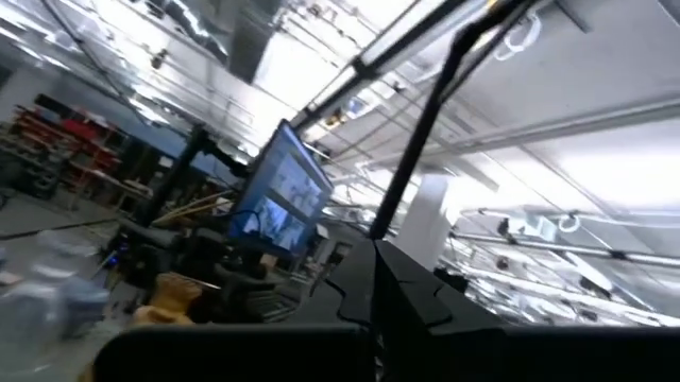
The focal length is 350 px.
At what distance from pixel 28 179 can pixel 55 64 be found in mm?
1281

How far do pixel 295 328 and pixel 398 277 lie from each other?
0.150 ft

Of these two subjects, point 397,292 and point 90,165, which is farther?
point 90,165

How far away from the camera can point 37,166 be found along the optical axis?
3.402 m

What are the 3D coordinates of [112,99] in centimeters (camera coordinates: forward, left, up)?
(380.3, 257.8, 106.8)

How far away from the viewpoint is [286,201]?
4.214 ft

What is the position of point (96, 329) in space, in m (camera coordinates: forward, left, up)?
(0.346, 0.251, -0.137)

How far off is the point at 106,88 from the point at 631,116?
477.8 cm

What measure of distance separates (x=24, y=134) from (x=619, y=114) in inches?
201.96

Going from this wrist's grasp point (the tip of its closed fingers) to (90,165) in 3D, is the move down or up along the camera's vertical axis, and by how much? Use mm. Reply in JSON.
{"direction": "up", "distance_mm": 332}

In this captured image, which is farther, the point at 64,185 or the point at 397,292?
the point at 64,185

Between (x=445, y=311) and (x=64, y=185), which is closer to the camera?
(x=445, y=311)

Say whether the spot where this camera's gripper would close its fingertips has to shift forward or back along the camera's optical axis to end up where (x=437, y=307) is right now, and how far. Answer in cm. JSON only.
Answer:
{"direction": "back", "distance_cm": 4.5}

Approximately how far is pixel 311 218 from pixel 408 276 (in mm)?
1438

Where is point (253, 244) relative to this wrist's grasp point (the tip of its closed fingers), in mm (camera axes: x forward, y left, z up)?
(1076, 319, -153)

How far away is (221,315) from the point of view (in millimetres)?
902

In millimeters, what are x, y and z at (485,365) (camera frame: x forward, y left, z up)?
(40, -17, -20)

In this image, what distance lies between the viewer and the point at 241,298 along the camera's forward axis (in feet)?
3.294

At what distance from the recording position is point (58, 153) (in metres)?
3.494

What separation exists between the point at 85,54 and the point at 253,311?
13.981 feet

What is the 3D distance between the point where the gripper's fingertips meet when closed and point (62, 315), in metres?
0.316

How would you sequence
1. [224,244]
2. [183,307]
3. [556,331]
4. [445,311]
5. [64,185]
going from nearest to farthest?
[556,331]
[445,311]
[183,307]
[224,244]
[64,185]

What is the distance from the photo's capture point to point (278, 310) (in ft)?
3.568

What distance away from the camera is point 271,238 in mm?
1277

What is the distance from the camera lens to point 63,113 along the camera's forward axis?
11.733 feet

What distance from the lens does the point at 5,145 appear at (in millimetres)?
3349

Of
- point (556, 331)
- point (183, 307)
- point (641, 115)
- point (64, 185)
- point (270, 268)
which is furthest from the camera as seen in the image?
point (64, 185)
